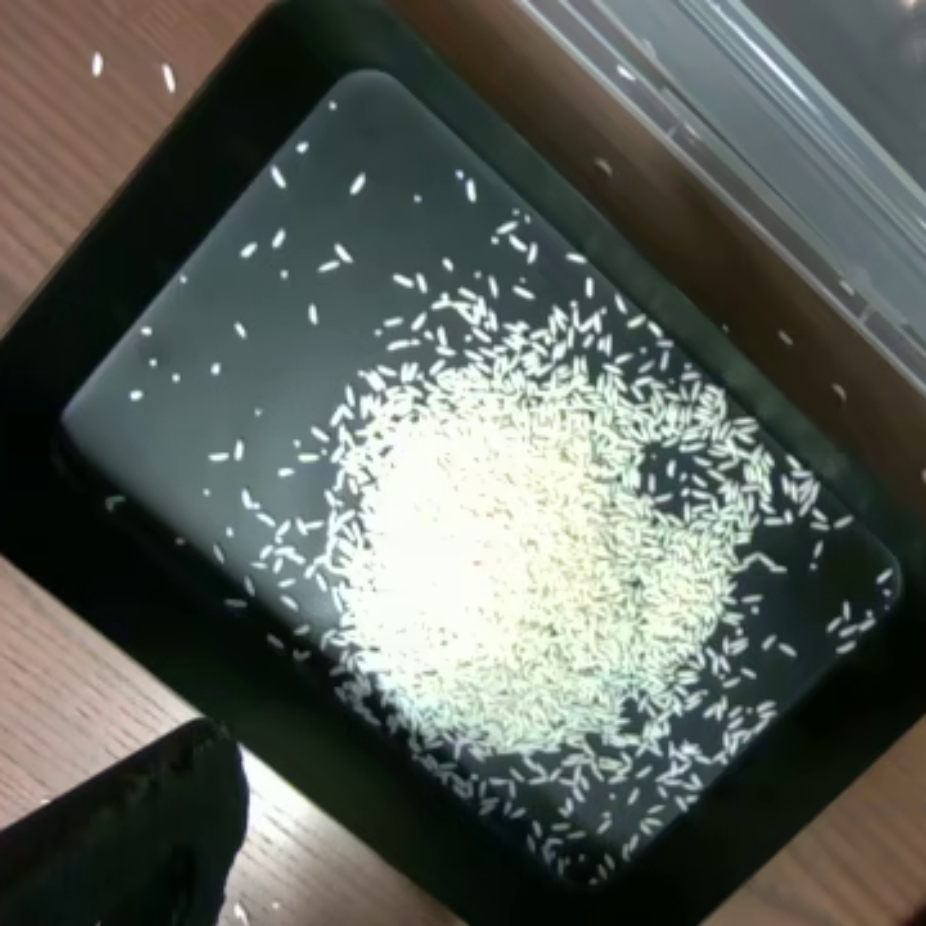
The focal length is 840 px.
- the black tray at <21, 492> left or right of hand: left
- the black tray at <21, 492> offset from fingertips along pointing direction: 157 mm
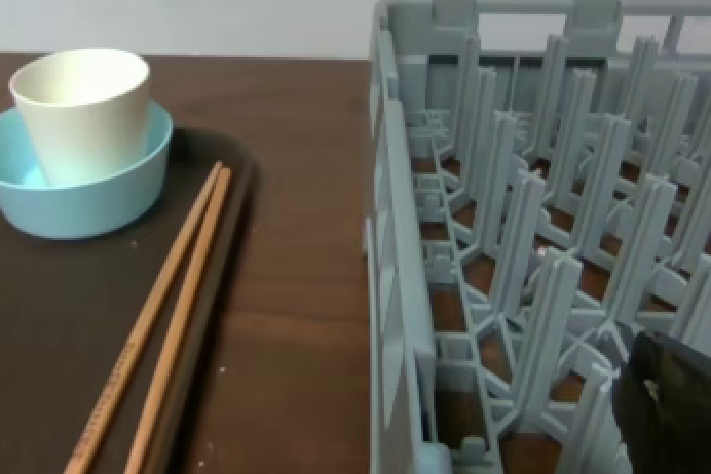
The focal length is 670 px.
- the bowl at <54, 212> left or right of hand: left
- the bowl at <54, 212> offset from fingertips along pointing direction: 246 mm
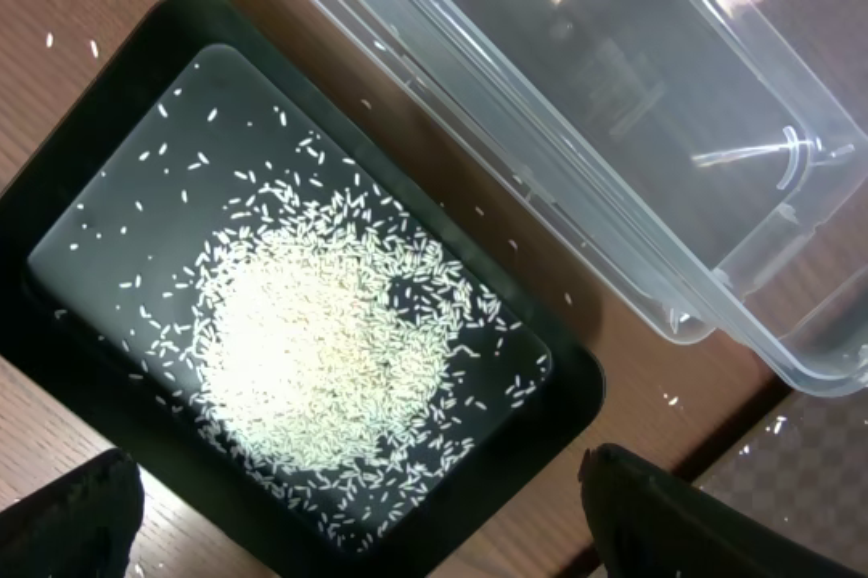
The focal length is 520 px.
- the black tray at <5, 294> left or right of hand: left
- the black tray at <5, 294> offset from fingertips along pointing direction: 163 mm
